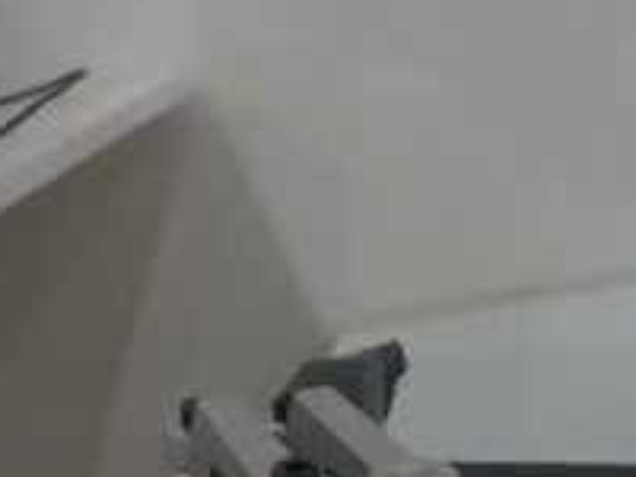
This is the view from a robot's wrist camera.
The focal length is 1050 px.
What's the z-distance of the point at [62, 290] from the camera (millimetres)?
=> 842 mm.
distance camera the point at [605, 405]
Measure in millimetres.
=> 577 mm.
At what distance from the camera does the point at [488, 243] appear (millimetres)?
=> 736 mm.
